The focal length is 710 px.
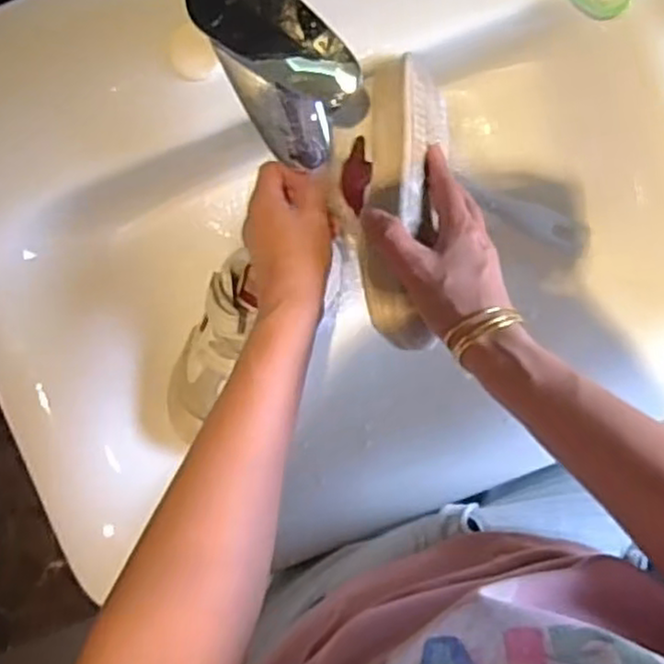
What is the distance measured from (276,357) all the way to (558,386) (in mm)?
149

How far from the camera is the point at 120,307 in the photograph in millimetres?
578

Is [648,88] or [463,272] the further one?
[648,88]

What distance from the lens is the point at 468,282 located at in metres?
0.378

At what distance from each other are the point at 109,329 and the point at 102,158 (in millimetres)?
133

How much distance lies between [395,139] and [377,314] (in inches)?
4.28

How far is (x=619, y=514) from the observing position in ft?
1.134

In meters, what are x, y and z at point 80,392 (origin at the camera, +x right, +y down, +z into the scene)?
(-0.186, 0.043, 0.560)

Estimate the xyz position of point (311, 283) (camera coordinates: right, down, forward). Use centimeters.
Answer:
(-1.1, -2.9, 41.6)

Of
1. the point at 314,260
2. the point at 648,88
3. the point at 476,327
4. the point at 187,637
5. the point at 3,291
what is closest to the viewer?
the point at 187,637

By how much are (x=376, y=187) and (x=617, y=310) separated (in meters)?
0.218

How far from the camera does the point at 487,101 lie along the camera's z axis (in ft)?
1.833

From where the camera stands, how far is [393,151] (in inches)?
16.84

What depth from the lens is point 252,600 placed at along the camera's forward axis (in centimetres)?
35.4

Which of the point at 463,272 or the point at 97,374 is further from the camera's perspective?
the point at 97,374

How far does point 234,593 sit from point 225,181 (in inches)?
14.11

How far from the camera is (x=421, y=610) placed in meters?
0.337

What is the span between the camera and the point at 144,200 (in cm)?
58.5

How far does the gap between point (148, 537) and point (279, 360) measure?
10.6 centimetres

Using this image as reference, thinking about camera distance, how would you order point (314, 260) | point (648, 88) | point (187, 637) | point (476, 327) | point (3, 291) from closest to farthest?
point (187, 637) < point (476, 327) < point (314, 260) < point (648, 88) < point (3, 291)

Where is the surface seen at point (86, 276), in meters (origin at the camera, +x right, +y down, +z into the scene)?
(-0.187, -0.045, 0.569)

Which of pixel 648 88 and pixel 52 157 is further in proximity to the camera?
pixel 52 157

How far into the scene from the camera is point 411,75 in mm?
439
